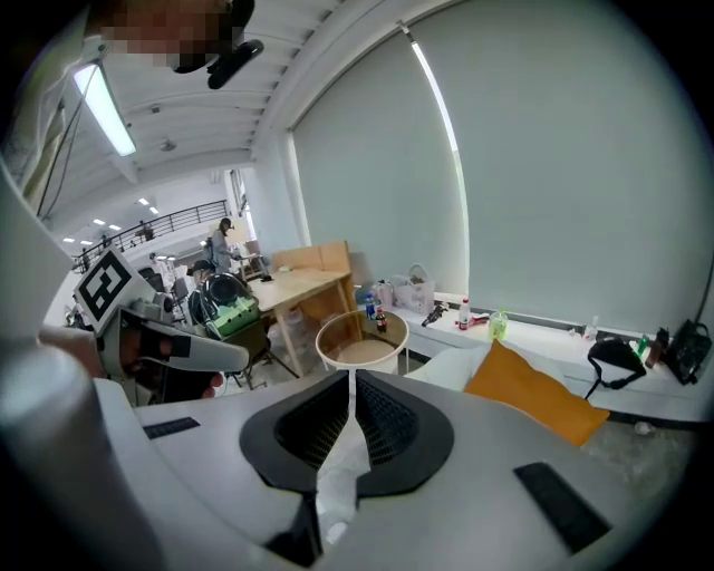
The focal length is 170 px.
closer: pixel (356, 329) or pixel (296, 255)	pixel (356, 329)
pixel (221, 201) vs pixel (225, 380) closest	pixel (225, 380)
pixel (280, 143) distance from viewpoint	1.59 meters
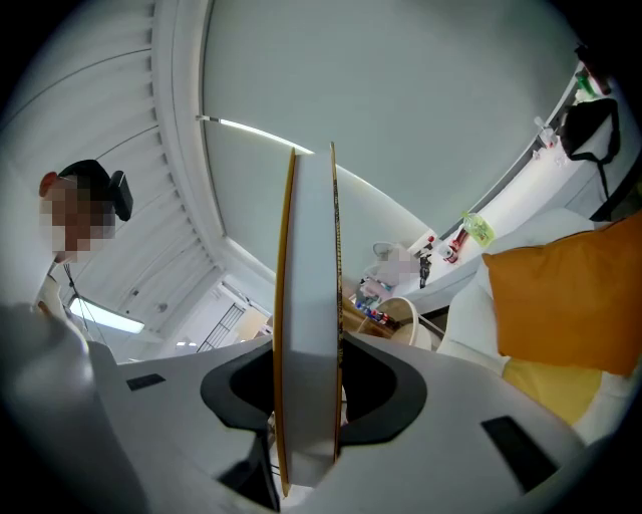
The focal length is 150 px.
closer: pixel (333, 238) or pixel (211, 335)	pixel (333, 238)
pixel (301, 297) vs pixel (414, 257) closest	pixel (301, 297)
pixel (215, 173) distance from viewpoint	1.30 meters
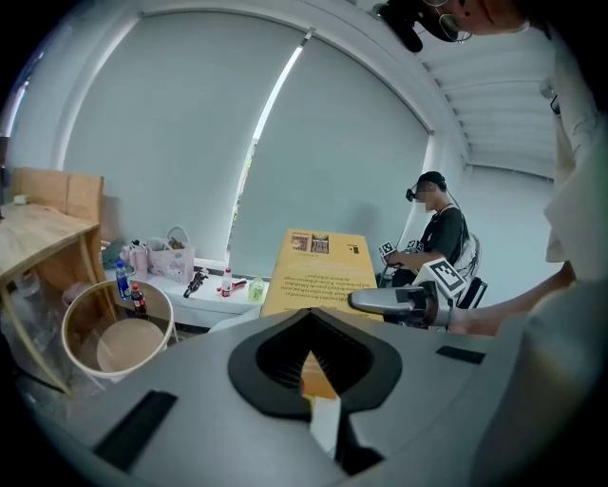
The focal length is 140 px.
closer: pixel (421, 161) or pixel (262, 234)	pixel (262, 234)
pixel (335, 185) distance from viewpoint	1.04 meters
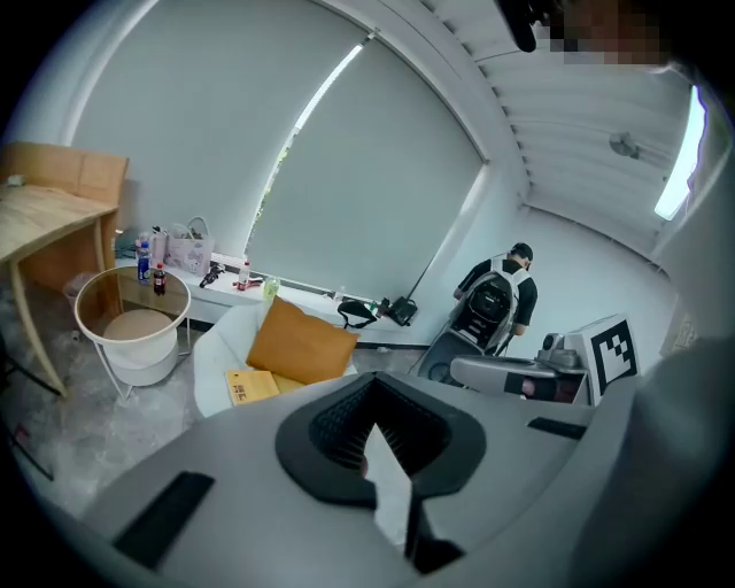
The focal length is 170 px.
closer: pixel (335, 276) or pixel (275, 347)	pixel (275, 347)
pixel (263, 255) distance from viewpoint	1.12 meters
